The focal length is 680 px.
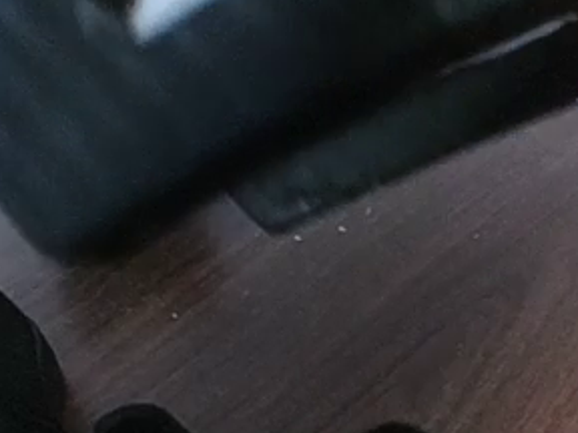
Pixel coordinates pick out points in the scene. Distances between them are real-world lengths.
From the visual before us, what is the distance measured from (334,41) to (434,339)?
10.33 inches

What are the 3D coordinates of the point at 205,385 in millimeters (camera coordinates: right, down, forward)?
(-37, 72, 284)

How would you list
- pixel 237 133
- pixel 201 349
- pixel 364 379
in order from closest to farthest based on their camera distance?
pixel 237 133 < pixel 364 379 < pixel 201 349

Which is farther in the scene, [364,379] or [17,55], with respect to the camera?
[364,379]

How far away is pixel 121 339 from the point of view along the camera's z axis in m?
0.323

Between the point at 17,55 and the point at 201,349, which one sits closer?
the point at 17,55

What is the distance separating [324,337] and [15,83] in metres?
0.265

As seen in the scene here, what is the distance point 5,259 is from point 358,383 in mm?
267

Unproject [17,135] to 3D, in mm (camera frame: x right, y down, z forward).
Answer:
(-19, -6, 45)

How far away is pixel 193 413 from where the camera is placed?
0.271 metres

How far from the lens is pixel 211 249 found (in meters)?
0.383

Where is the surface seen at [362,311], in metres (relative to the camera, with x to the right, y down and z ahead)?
(0.034, 0.044, 0.311)

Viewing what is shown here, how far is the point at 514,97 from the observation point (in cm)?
9.0

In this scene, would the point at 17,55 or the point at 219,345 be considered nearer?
the point at 17,55

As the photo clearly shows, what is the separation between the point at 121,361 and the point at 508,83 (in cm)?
26.0

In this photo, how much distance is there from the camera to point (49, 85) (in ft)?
0.141

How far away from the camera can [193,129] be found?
4.0 cm

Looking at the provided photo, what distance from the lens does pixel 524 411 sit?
0.783ft

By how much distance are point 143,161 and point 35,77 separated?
1.0cm

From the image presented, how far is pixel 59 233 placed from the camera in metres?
0.045

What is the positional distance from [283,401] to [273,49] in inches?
9.65

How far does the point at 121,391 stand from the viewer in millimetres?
290

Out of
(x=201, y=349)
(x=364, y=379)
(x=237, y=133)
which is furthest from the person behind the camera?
(x=201, y=349)
